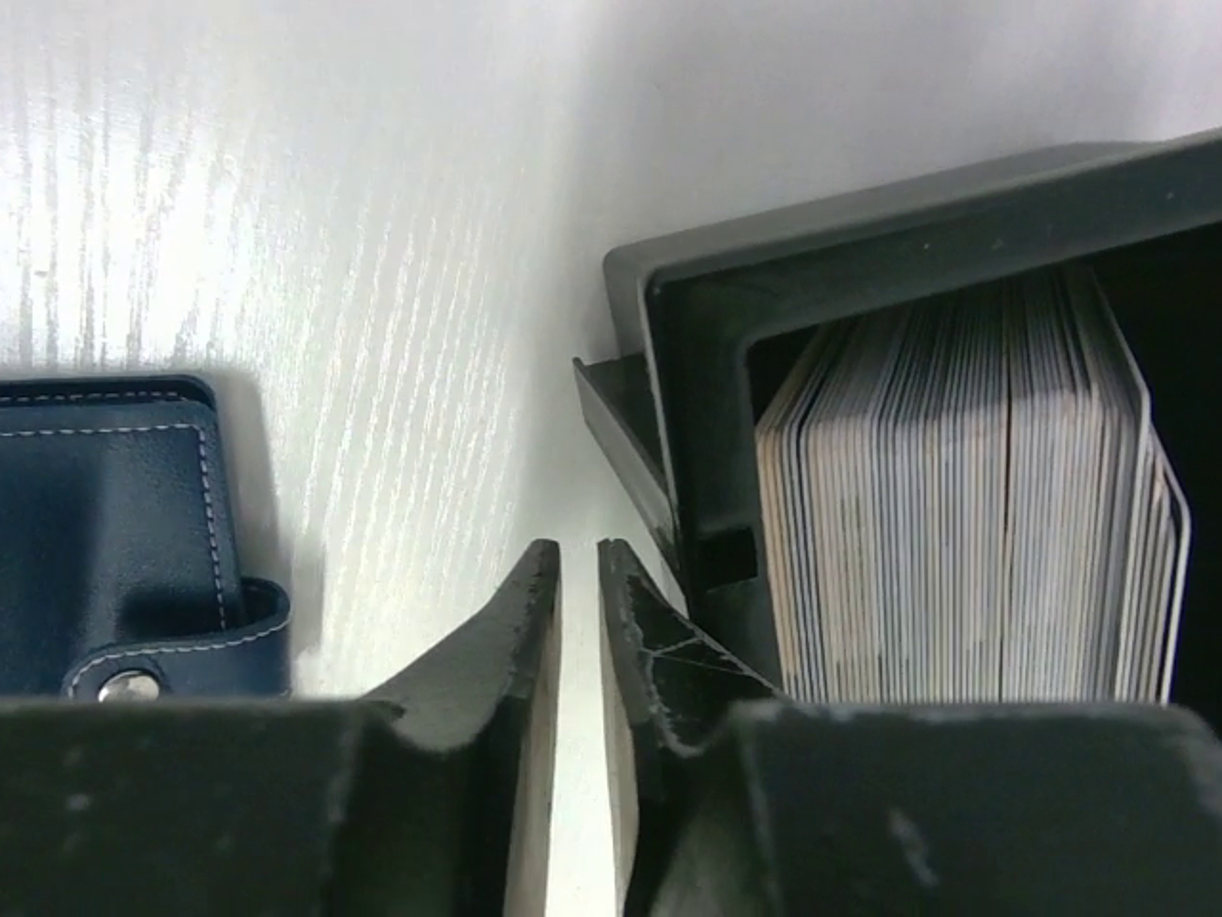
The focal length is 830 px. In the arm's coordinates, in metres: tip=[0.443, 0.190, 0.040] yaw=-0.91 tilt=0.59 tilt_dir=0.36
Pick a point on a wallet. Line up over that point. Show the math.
Wallet: pixel (8, 533)
Where the gripper would land: (552, 500)
Gap right in the image ≈ -0.098 m
Gap up in the image ≈ 0.006 m (measured parallel to the ground, though from here the point appears below the landing spot)
Image right, in the arm's axes = (cos(yaw), sin(yaw)) = (cos(-0.91), sin(-0.91)) = (0.614, -0.790)
Image up, in the arm's axes = (-sin(yaw), cos(yaw)) = (0.790, 0.614)
Move = gap right × image right + gap up × image up = -0.098 × (0.614, -0.790) + 0.006 × (0.790, 0.614) = (-0.055, 0.081) m
Goal = tip + move = (0.443, 0.190) + (-0.055, 0.081) = (0.388, 0.271) m
Length of the move = √((-0.055)² + 0.081²) = 0.098 m
Lined up already (within 0.02 m)? 0.098 ≥ 0.02, so no
